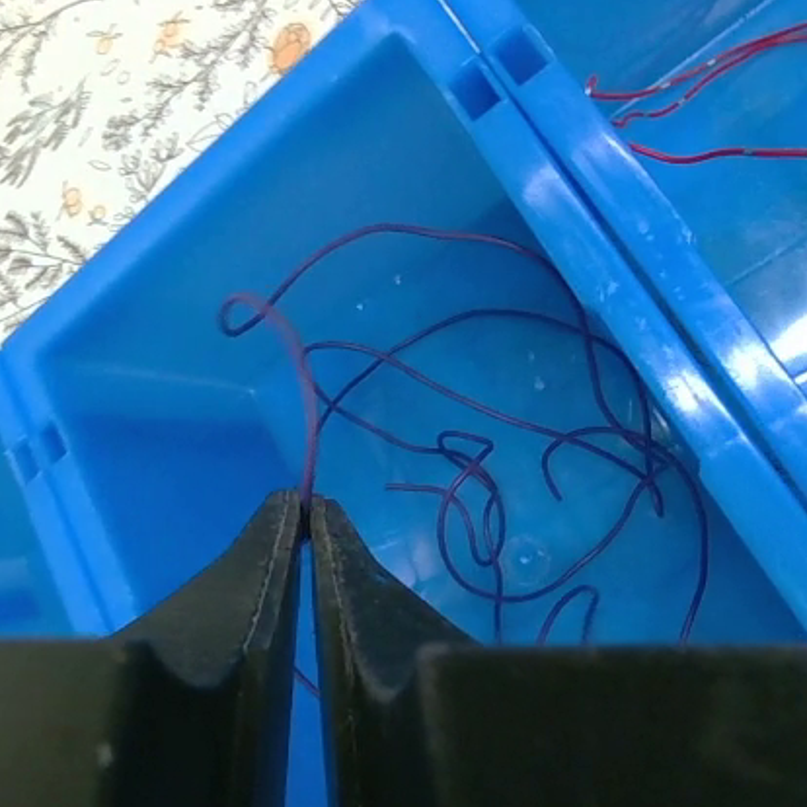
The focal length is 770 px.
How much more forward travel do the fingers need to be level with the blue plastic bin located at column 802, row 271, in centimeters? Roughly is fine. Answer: The blue plastic bin located at column 802, row 271 is 9 cm ahead.
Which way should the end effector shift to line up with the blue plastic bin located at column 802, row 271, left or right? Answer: Hmm, right.
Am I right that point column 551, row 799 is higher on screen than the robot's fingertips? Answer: No.
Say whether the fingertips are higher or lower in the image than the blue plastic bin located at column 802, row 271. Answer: In the image, the fingertips appear lower than the blue plastic bin located at column 802, row 271.
